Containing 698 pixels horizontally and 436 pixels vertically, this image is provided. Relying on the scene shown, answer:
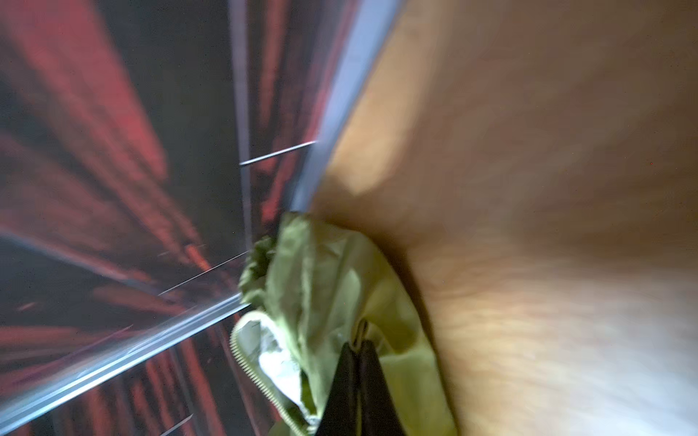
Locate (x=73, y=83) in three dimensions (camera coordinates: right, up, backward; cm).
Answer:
(-10.0, 4.4, -8.7)

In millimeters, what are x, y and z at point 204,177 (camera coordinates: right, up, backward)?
(-106, 25, -170)

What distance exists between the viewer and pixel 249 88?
0.411ft

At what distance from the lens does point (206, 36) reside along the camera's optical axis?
0.312ft

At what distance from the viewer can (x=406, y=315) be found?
0.369ft

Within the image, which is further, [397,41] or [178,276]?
[178,276]

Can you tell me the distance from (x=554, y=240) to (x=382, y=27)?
0.280 ft

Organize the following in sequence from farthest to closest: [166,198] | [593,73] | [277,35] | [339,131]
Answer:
[166,198] → [339,131] → [277,35] → [593,73]

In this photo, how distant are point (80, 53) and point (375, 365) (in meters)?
0.14

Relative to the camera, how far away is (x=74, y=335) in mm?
285

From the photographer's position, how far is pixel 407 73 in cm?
8.6

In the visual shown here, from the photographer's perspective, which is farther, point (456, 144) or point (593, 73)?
point (456, 144)

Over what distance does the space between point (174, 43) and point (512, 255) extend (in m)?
0.14

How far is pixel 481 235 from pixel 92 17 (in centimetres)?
13.9

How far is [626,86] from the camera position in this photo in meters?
0.05

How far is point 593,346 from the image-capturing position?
0.07 meters

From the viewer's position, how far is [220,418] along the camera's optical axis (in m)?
0.65
